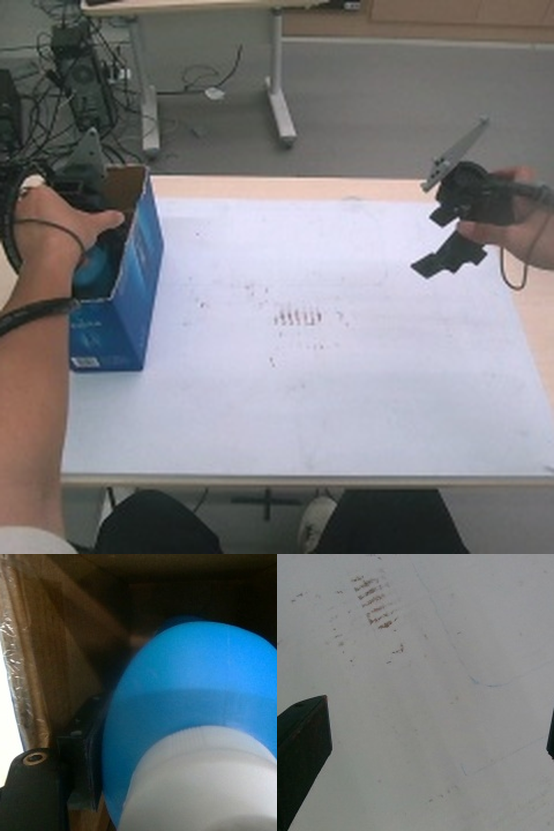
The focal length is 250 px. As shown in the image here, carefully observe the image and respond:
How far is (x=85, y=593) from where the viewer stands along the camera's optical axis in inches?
4.32

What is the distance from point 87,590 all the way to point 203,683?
73mm

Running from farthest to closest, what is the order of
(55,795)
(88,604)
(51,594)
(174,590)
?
(174,590), (88,604), (51,594), (55,795)

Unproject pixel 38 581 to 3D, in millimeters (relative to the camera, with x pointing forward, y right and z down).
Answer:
(73, -28, -31)

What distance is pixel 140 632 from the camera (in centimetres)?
23.2

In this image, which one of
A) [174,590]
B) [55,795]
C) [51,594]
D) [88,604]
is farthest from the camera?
[174,590]

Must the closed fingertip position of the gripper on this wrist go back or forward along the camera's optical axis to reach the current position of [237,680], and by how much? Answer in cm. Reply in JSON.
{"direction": "back", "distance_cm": 5.2}

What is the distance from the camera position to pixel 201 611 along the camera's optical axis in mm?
218

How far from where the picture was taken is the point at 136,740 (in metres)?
0.066

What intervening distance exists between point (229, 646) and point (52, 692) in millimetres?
49

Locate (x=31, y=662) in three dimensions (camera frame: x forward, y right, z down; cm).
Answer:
(7.0, -2.9, -0.8)

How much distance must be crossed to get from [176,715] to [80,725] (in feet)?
0.091

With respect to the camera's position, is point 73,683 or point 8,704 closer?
point 73,683

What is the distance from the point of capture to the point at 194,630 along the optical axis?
0.063 meters

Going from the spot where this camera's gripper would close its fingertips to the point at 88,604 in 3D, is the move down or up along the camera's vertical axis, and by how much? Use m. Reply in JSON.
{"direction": "up", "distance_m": 0.044}

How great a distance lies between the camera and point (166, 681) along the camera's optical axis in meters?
0.062

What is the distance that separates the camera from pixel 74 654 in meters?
0.100

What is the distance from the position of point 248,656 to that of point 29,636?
5.7 centimetres

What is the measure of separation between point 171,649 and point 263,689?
0.085 feet

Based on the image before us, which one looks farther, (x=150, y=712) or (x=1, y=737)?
(x=1, y=737)

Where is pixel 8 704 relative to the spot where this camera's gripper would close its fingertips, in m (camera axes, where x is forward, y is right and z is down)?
(0.169, -0.158, 0.005)

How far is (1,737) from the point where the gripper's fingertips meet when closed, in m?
0.255

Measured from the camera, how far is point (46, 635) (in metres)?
0.078

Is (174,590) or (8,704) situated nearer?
(174,590)

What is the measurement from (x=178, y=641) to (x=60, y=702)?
0.039m

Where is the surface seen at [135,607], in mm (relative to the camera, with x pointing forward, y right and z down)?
(225, -2, -76)

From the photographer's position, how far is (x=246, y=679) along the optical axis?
6.1 cm
